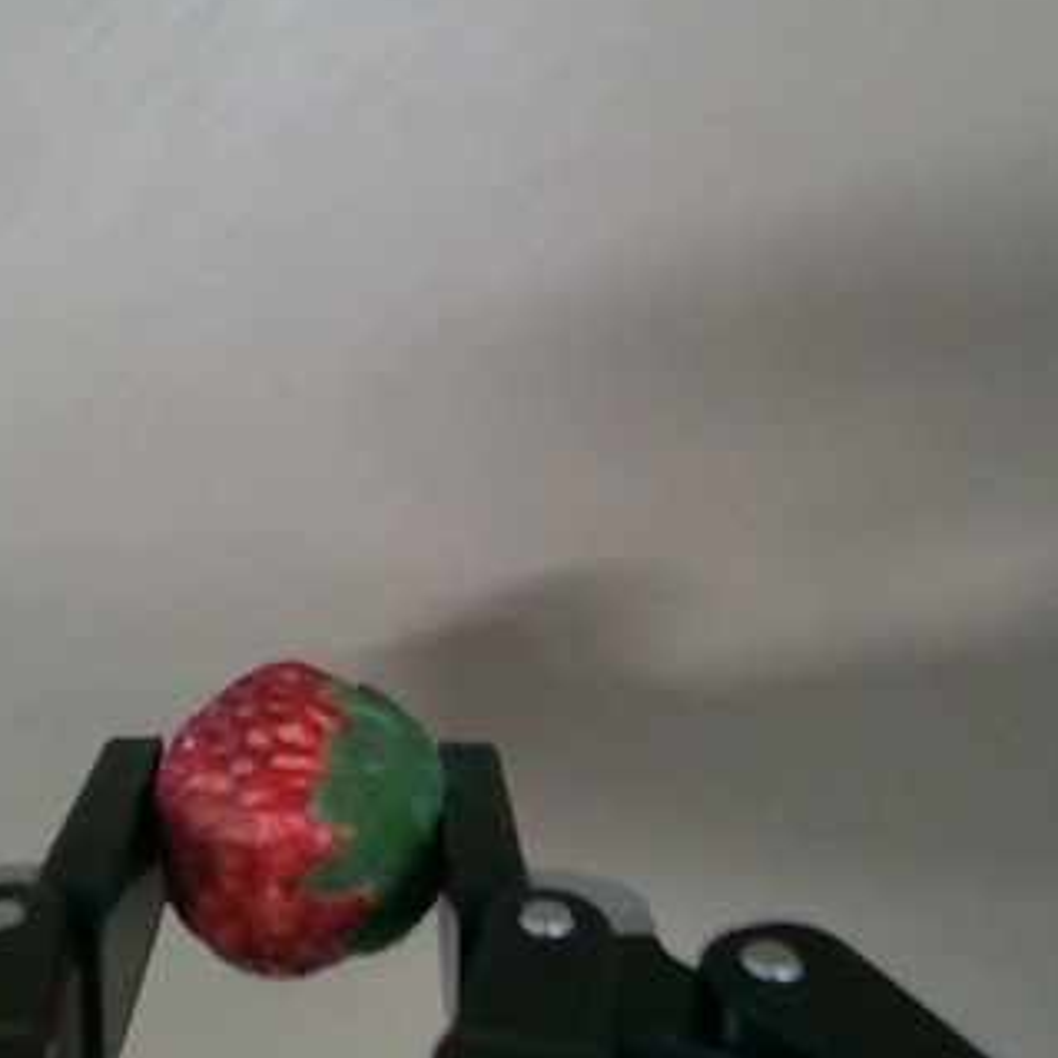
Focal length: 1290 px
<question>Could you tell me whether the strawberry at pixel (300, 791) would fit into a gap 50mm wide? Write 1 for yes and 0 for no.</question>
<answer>1</answer>
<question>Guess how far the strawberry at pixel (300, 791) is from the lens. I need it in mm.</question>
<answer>131</answer>
